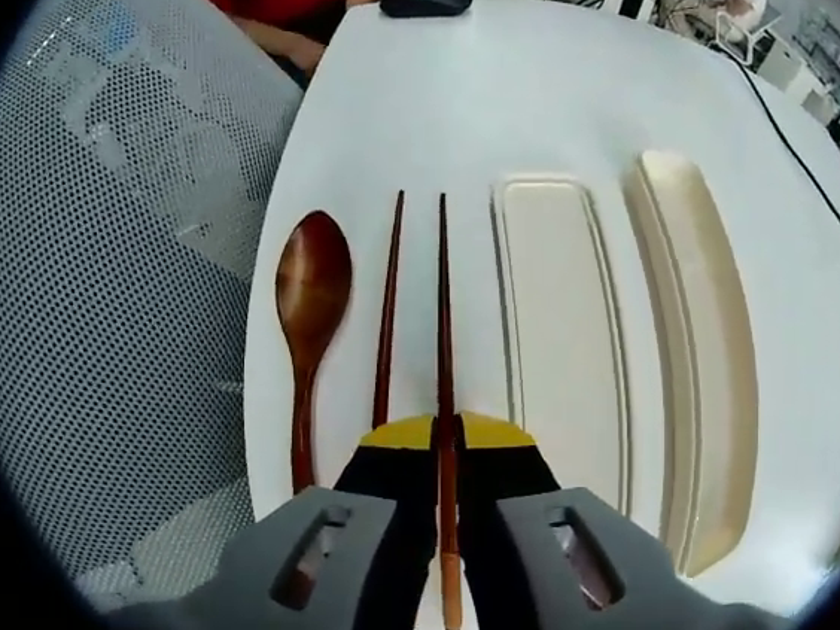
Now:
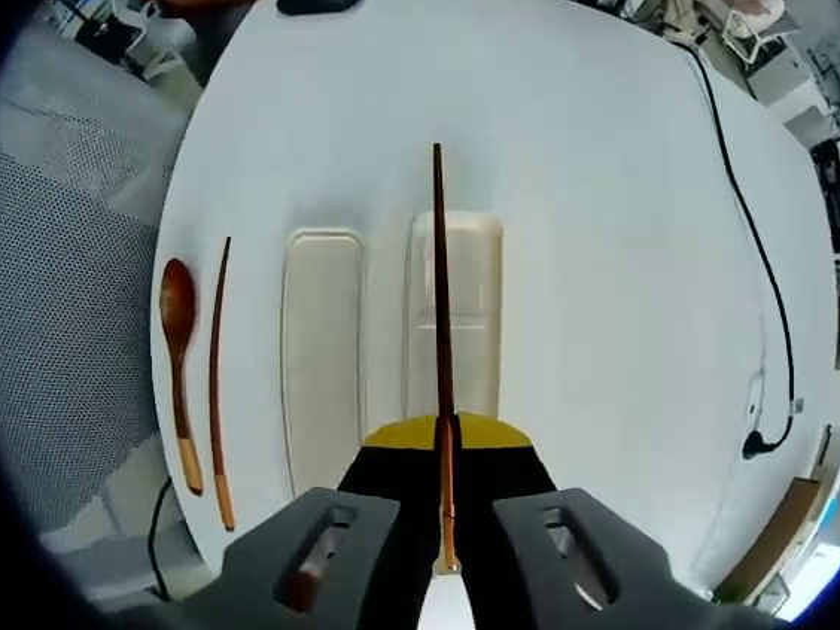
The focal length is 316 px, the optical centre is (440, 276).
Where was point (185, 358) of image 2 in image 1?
[322, 362]
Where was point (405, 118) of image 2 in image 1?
[567, 91]
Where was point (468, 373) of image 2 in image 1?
[712, 307]
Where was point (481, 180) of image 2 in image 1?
[652, 141]
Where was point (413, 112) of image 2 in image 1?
[571, 88]
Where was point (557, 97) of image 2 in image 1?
[664, 85]
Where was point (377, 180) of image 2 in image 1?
[570, 136]
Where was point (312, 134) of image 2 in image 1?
[481, 99]
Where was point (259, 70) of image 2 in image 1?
[384, 55]
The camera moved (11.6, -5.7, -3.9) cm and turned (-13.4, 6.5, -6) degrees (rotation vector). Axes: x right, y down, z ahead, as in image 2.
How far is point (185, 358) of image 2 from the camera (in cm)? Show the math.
Same point in image 1: (322, 362)
Lens distortion: too large to triangulate
Depth ≈ 17.0 cm
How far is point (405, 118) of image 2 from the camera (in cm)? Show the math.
Same point in image 1: (567, 91)
Lens distortion: too large to triangulate
Depth ≈ 20.7 cm
